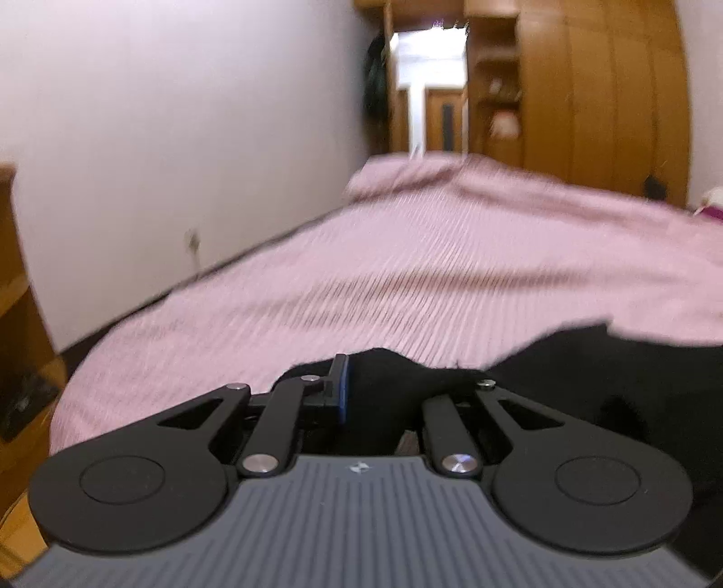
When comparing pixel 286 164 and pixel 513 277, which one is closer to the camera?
pixel 513 277

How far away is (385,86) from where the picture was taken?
252.3cm

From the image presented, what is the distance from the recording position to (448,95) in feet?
10.31

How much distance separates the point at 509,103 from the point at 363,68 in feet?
4.35

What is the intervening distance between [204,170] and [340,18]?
5.846 feet

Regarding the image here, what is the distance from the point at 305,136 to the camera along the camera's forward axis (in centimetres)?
206.7

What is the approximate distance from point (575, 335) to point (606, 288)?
0.19 m

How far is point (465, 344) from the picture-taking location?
316mm

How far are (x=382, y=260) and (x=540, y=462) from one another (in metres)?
0.45

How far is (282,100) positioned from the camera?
5.827 feet

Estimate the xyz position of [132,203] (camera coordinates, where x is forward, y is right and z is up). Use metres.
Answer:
(1.108, -0.915, 0.335)

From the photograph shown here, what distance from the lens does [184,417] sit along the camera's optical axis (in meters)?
0.08

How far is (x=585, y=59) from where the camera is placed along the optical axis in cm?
182.2

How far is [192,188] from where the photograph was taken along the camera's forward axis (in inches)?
54.54

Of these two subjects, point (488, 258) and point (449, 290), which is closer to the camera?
point (449, 290)

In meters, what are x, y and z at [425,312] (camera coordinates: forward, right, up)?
(0.378, 0.073, -0.029)

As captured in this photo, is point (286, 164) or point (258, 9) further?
point (286, 164)
